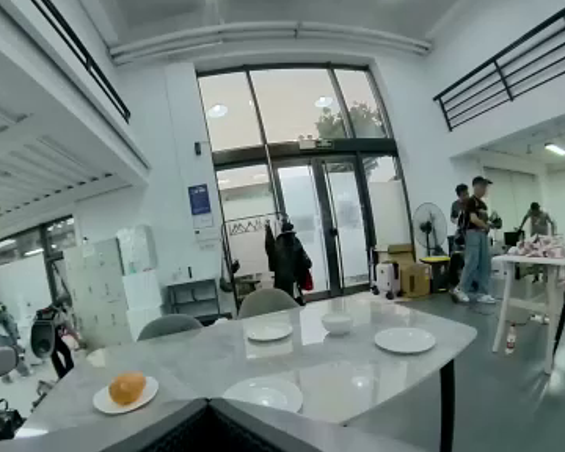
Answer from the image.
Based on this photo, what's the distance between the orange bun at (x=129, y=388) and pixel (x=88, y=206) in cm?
373
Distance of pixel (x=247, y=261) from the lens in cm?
354
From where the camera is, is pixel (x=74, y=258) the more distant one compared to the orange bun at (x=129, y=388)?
yes
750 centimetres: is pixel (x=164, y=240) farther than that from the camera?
no
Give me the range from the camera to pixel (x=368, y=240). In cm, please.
426
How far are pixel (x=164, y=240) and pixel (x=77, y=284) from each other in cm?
141
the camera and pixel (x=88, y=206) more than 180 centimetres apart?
yes
